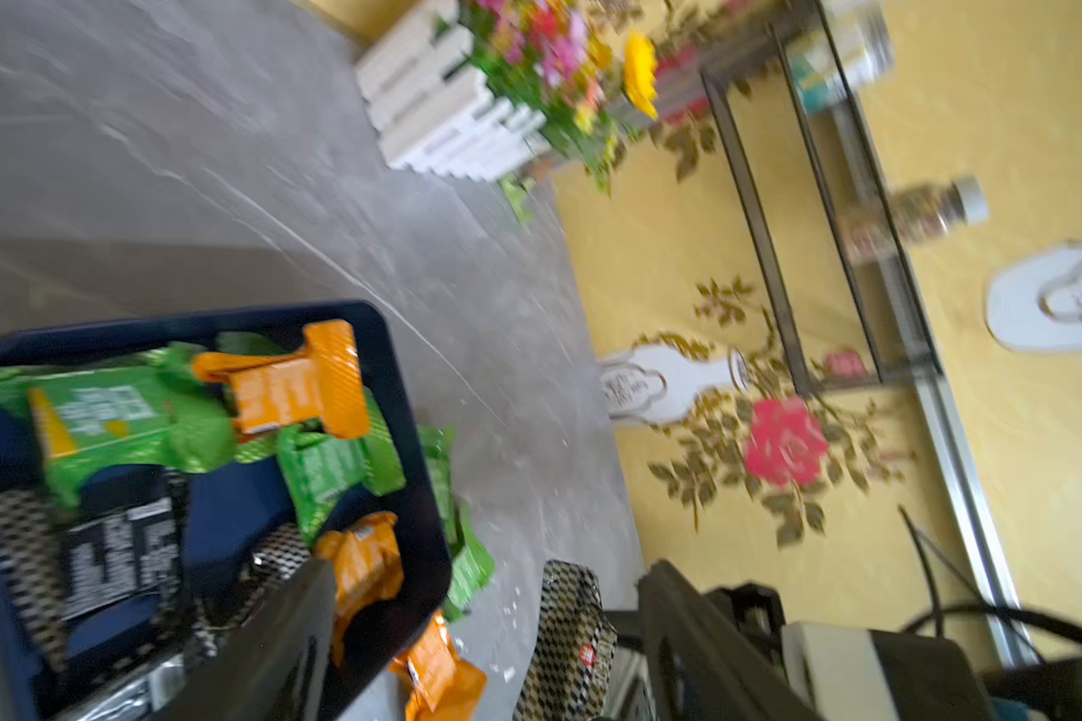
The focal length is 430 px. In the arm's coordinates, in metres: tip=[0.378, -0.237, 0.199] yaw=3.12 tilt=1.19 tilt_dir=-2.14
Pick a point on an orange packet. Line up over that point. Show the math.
Orange packet: pixel (363, 551)
Spot straight below the gripper: (170, 571)
Offset right in the picture ≈ 0.105 m
Offset up in the picture ≈ 0.009 m
Picture right, in the arm's axes = (cos(yaw), sin(yaw)) = (cos(3.12), sin(3.12)) = (-1.000, 0.022)
Picture up, in the arm's axes = (-sin(yaw), cos(yaw)) = (-0.022, -1.000)
Move = offset right * picture right + offset up * picture up = 0.105 * (-1.000, 0.022) + 0.009 * (-0.022, -1.000) = (-0.105, -0.007) m
Goal = tip + move = (0.378, -0.237) + (-0.105, -0.007) = (0.273, -0.244) m
Length of the move = sqrt((-0.105)^2 + (-0.007)^2) = 0.105 m
Lined up to begin with (within 0.02 m)? 0.105 >= 0.02, so no
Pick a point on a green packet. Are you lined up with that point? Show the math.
Green packet: pixel (474, 567)
Spot straight below the gripper: (170, 571)
Offset right in the picture ≈ 0.225 m
Offset up in the picture ≈ 0.000 m
Picture right, in the arm's axes = (cos(yaw), sin(yaw)) = (cos(3.12), sin(3.12)) = (-1.000, 0.022)
Picture up, in the arm's axes = (-sin(yaw), cos(yaw)) = (-0.022, -1.000)
Move = offset right * picture right + offset up * picture up = 0.225 * (-1.000, 0.022) + 0.000 * (-0.022, -1.000) = (-0.225, 0.005) m
Goal = tip + move = (0.378, -0.237) + (-0.225, 0.005) = (0.153, -0.232) m
Length of the move = sqrt((-0.225)^2 + 0.005^2) = 0.225 m
Lined up (within 0.02 m)? 0.225 >= 0.02, so no
